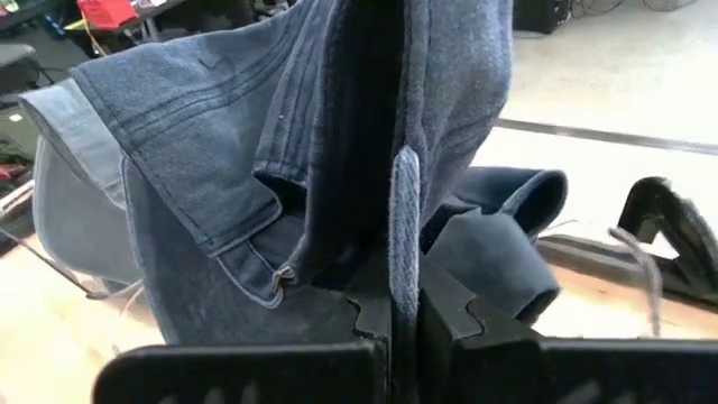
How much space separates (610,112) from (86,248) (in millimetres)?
2006

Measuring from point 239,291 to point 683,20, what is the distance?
2.927 m

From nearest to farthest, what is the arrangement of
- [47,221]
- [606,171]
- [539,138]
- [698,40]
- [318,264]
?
[318,264] < [47,221] < [606,171] < [539,138] < [698,40]

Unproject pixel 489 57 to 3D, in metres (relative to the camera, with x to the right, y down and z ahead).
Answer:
(0.032, -0.038, 0.094)

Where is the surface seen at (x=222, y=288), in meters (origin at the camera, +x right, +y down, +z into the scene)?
(-0.061, 0.036, 0.154)

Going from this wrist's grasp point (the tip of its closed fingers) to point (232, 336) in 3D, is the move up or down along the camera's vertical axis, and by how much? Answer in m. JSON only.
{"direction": "down", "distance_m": 0.037}

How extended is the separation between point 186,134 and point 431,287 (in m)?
0.126

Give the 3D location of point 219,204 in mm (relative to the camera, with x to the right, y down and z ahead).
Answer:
(-62, 1, 154)

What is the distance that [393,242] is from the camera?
78 mm

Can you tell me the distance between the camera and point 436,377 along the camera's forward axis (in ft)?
0.226

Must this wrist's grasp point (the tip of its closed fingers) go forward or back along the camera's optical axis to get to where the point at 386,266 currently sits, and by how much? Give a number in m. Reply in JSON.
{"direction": "back", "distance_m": 0.019}

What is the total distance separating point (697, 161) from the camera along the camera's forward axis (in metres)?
1.377

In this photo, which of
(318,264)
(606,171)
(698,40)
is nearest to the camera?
(318,264)

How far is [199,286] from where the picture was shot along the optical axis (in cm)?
15.6

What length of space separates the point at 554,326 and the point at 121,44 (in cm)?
249.6

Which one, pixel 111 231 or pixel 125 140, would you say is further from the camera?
pixel 111 231

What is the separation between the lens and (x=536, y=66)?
2.127m

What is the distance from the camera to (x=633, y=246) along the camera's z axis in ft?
0.896

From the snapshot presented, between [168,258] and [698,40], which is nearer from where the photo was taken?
[168,258]

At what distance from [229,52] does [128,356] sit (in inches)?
6.44

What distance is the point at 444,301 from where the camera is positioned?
7.2 centimetres

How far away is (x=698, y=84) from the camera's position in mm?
1675

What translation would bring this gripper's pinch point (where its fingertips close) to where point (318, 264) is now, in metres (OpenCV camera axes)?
(-0.027, 0.004, 0.022)

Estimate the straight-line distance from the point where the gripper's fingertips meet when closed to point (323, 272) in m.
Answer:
0.037

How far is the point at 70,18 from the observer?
2490mm

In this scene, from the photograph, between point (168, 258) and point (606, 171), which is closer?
point (168, 258)

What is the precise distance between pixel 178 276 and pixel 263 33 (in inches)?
4.58
